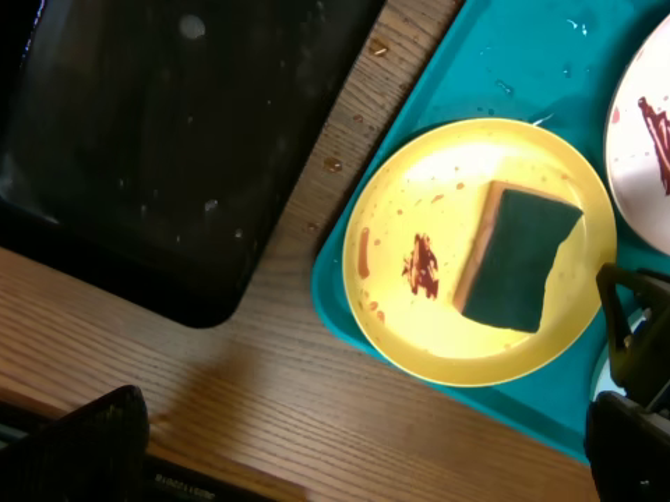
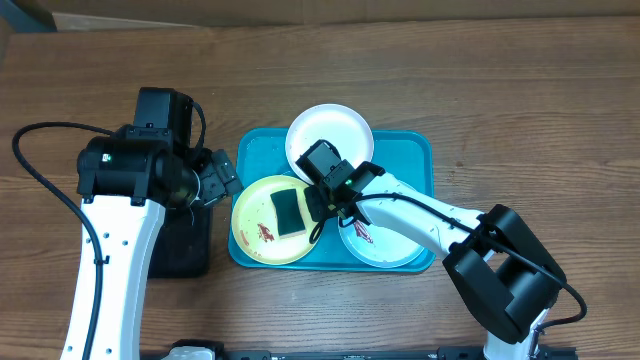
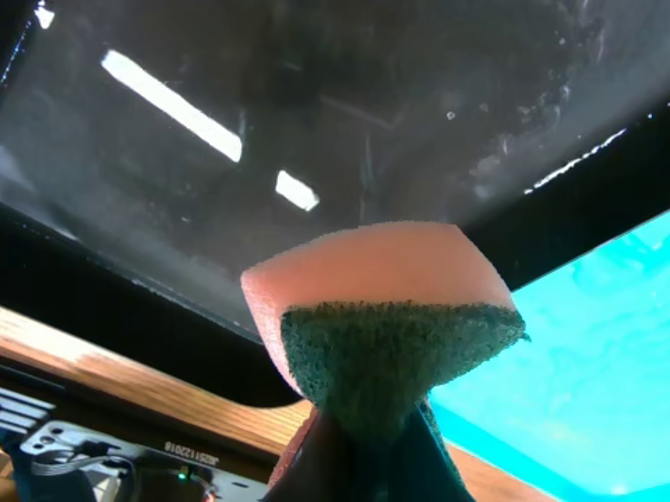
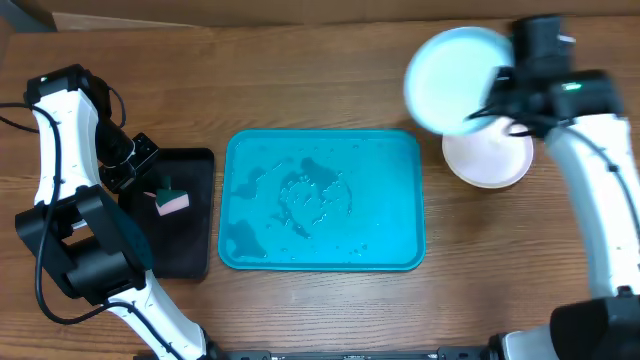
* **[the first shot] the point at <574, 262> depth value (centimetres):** 31.4
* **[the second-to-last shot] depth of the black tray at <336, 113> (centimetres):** 16.8
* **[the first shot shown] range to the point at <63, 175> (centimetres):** 30.2
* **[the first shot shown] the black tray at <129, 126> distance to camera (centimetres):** 29.6
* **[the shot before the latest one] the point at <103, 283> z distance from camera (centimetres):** 22.7
